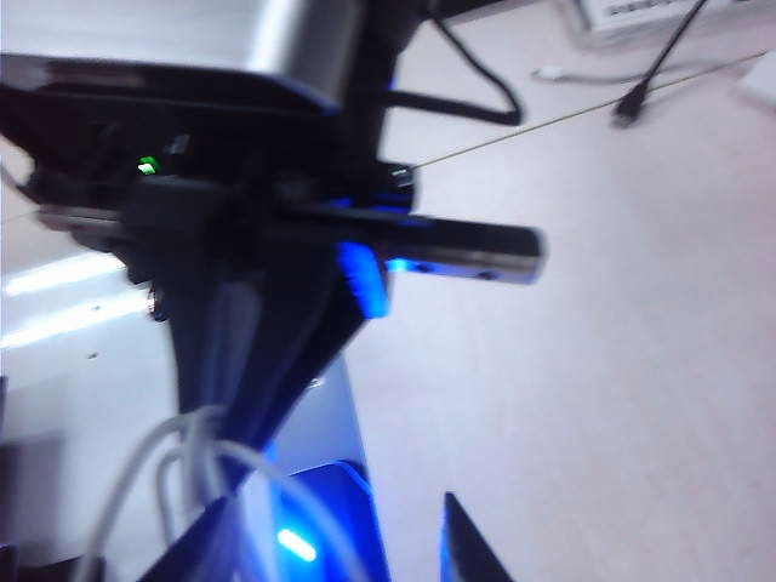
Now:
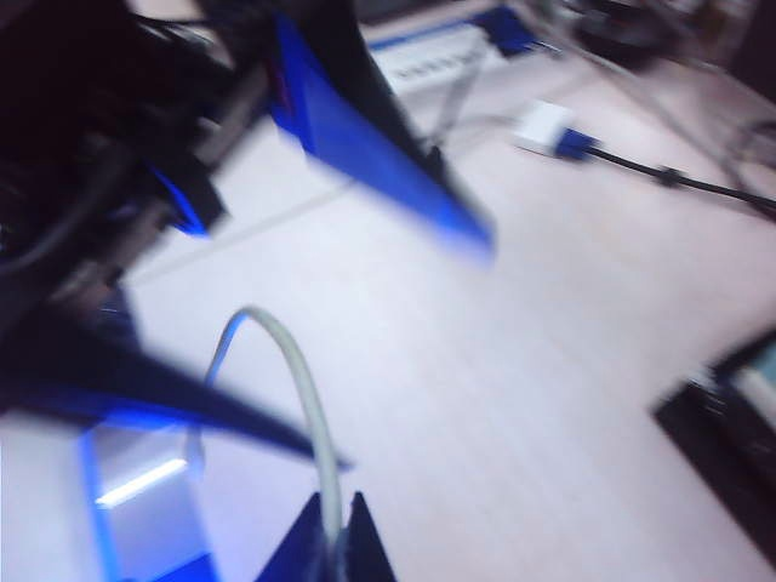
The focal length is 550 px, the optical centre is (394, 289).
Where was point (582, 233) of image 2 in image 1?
out of view
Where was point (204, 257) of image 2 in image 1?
hidden
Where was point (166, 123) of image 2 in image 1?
moved
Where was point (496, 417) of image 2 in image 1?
[675, 388]
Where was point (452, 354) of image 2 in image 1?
[632, 314]
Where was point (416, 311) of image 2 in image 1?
[596, 262]
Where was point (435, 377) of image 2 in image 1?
[609, 335]
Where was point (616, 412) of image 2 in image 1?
out of view
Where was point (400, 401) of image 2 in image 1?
[567, 352]
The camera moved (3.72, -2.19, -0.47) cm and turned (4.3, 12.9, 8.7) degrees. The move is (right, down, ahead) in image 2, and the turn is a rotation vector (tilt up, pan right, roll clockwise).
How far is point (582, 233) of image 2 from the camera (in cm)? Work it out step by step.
Same point in image 1: out of view, so can't triangulate
Estimated depth ≈ 50.6 cm
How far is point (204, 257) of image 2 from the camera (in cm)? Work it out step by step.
Same point in image 1: hidden, so can't triangulate
Estimated depth ≈ 52.7 cm
